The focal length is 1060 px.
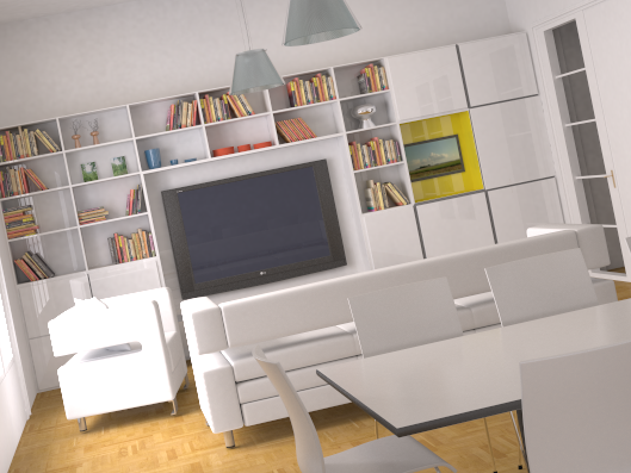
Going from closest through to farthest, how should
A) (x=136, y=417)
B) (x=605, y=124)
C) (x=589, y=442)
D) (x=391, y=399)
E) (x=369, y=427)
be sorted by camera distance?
(x=589, y=442) < (x=391, y=399) < (x=369, y=427) < (x=136, y=417) < (x=605, y=124)

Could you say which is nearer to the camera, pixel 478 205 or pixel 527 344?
pixel 527 344

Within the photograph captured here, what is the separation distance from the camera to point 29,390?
9.10 metres

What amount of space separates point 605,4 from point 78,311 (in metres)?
5.04

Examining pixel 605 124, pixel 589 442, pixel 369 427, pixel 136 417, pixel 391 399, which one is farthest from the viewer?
pixel 605 124

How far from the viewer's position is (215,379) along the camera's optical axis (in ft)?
20.4

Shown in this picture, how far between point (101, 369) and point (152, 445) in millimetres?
888

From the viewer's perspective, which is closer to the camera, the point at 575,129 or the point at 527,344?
the point at 527,344

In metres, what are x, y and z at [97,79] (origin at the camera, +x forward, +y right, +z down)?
(10.14, -2.13, -1.53)

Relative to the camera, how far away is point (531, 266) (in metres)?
5.02

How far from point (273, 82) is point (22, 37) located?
313 centimetres

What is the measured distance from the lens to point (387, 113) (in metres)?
10.6

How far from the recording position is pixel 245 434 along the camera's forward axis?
6.62m

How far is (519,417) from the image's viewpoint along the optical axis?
391cm

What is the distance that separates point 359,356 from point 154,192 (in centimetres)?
435

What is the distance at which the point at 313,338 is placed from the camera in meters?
6.45

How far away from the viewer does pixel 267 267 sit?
1034 cm

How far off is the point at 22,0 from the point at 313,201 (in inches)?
132

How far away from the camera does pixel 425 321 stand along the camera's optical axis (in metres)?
4.87

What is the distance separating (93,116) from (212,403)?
4650 mm

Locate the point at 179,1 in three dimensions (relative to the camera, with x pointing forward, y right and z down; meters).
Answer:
(10.27, -1.34, -2.32)

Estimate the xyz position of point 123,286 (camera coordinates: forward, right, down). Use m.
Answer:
(9.86, -1.80, 0.47)

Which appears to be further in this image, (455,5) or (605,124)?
(455,5)
